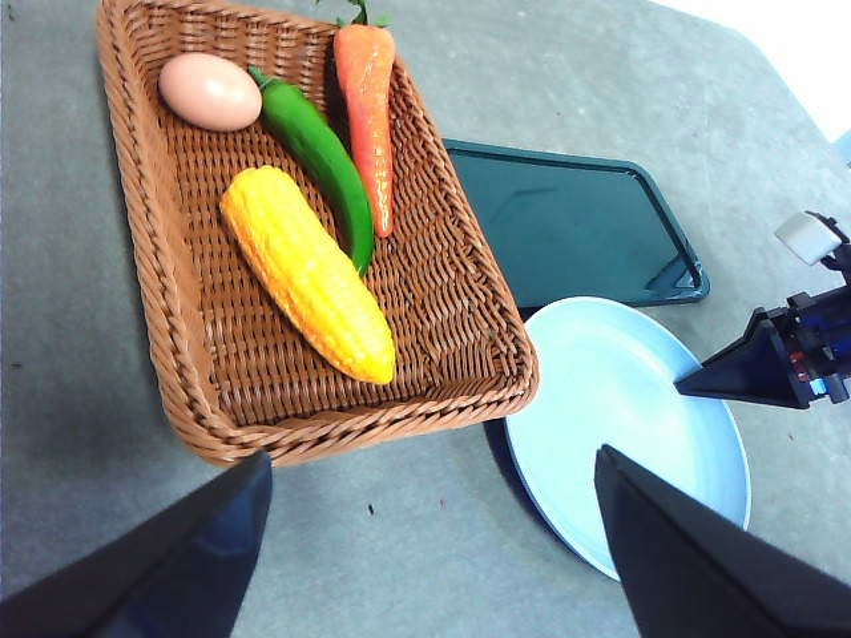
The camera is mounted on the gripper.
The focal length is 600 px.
Suppose wrapping paper unrolled sideways across the frame reached the egg near <205, 87> first and the carrot second. Which edge, left or right, did it start at?
left
Would pulling the egg near <205, 87> toward the carrot mean dragging it to the left in the image?
no
If the basket near <246, 386> were pushed to the left in the image, would it end up nearer the photo's centre?
no
